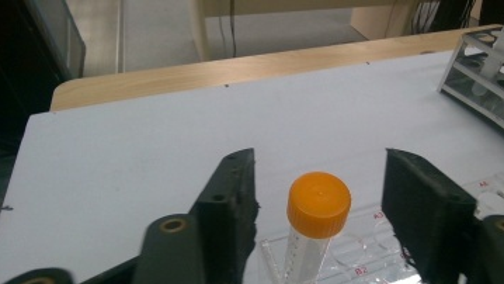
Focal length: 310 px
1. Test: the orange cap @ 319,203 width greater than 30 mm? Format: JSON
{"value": false}
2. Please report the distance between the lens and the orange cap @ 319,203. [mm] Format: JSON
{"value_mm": 98}
